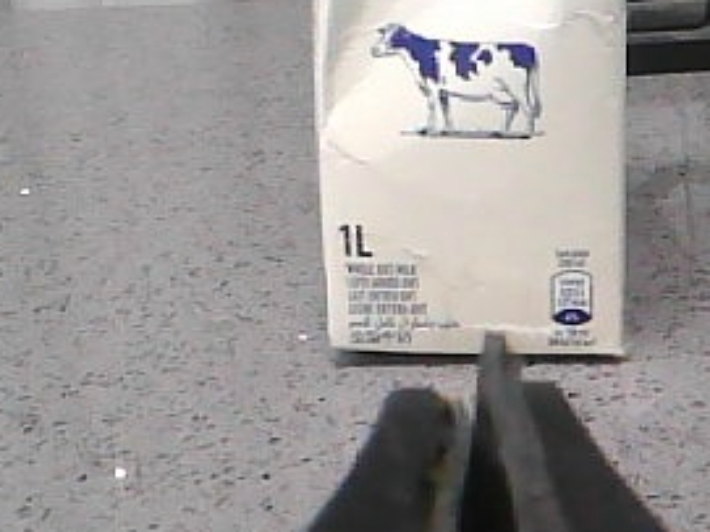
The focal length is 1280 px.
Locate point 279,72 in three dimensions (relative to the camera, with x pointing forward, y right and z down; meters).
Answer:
(0.578, -0.034, -0.087)

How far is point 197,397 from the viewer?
326mm

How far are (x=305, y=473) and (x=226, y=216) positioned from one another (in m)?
0.158

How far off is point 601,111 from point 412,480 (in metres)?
0.202

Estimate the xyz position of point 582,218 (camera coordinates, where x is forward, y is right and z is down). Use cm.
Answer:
(30.1, 5.4, -1.1)

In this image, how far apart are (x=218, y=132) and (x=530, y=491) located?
0.426m

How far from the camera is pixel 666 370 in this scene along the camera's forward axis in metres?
0.315

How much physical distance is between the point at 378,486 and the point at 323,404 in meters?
0.217

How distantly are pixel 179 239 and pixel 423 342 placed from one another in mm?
123

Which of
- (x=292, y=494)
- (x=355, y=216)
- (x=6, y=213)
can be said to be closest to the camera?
(x=292, y=494)

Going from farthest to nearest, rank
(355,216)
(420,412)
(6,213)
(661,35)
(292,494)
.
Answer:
1. (661,35)
2. (6,213)
3. (355,216)
4. (292,494)
5. (420,412)

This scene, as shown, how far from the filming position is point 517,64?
0.287 metres

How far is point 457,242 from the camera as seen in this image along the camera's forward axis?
30.8 centimetres

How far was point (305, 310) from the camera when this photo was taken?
363 millimetres

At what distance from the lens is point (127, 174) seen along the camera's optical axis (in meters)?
0.476

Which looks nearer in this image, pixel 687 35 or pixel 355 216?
pixel 355 216

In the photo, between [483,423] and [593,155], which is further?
[593,155]

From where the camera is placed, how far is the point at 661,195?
416mm

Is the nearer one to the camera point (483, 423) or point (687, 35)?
point (483, 423)

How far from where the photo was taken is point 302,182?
1.487 ft

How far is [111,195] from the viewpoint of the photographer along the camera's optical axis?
45.8cm

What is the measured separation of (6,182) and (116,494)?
21.6 cm

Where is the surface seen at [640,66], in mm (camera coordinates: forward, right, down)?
(534, 121, -84)
